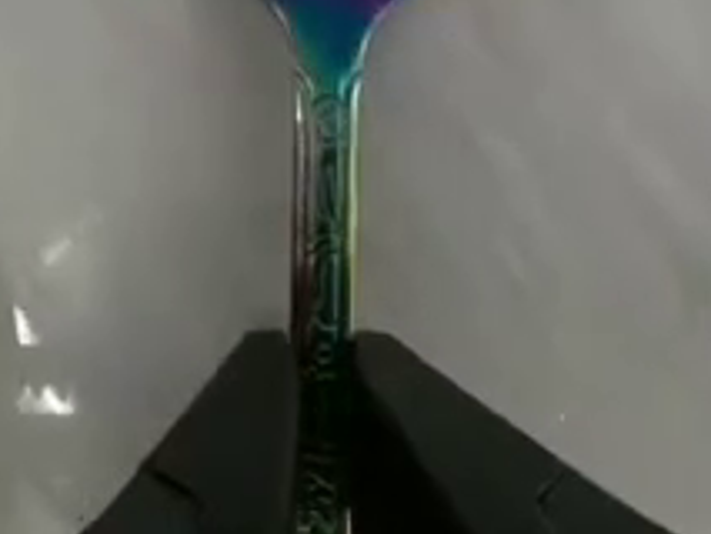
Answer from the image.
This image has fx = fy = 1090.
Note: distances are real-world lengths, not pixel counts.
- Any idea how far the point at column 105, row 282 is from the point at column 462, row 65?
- Approx. 4.5 cm
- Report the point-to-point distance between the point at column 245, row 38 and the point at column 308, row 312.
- Approx. 3.0 cm
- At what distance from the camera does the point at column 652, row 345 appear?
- Approx. 12.1 cm
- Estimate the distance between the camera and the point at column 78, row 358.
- Approx. 11.5 cm
